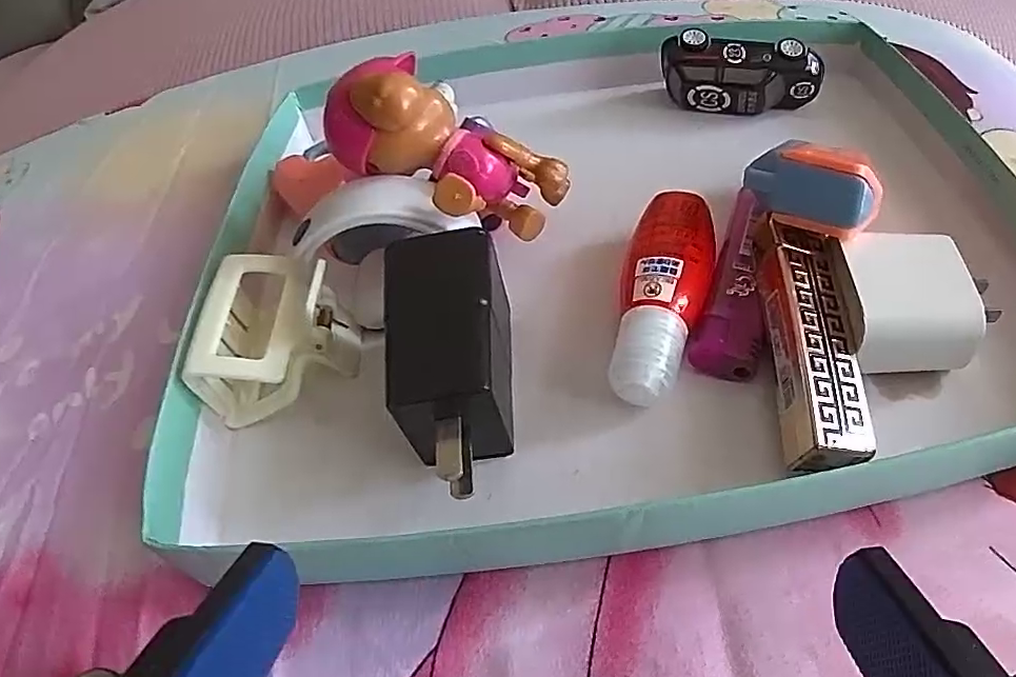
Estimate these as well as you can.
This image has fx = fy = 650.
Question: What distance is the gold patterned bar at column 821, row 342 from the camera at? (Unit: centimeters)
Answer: About 16.5cm

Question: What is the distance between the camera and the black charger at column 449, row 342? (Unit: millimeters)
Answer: About 155mm

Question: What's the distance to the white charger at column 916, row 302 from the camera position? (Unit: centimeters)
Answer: About 16.2cm

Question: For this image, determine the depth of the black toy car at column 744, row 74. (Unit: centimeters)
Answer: About 25.1cm

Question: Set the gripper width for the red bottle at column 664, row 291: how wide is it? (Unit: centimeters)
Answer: About 2.5cm

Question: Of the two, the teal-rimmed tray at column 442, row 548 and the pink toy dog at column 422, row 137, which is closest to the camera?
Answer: The teal-rimmed tray

